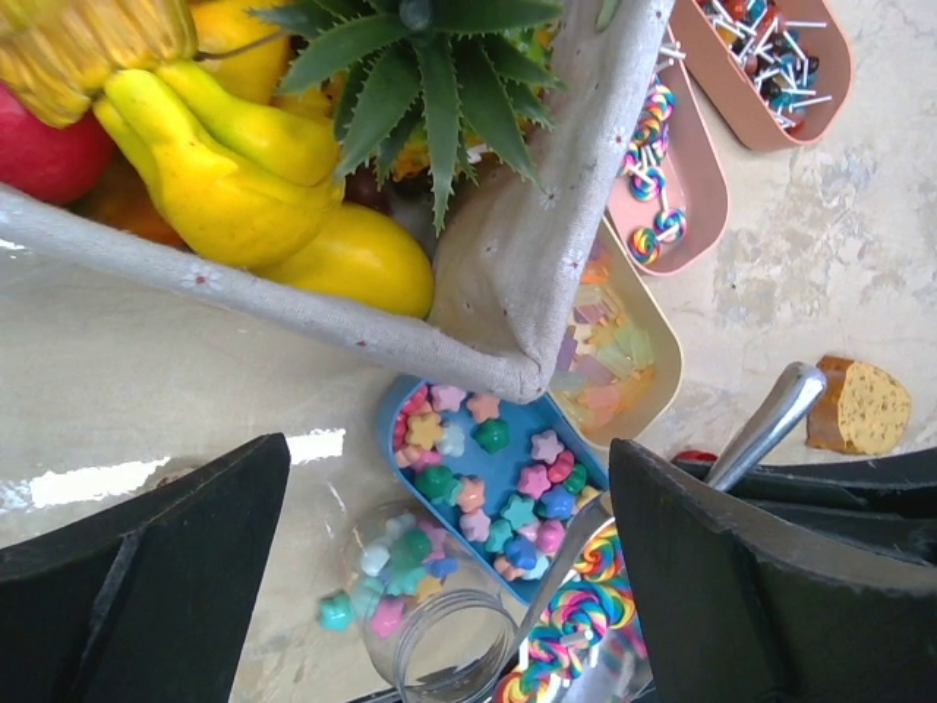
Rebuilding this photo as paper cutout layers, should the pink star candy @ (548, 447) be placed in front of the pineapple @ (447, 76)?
no

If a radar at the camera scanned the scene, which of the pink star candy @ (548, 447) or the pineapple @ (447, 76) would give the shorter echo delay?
the pineapple

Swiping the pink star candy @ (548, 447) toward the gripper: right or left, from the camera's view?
left

